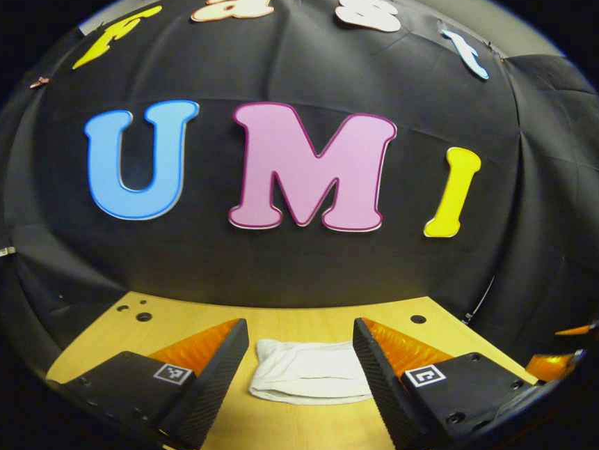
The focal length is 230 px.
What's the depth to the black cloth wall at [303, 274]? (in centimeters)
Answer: 57.3 cm
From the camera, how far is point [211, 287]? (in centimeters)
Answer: 58.1 cm
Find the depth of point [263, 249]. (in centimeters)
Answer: 52.4 cm
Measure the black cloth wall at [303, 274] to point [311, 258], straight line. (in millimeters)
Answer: 61 mm
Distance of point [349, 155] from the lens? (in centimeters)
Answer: 44.3 cm
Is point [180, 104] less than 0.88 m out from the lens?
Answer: yep
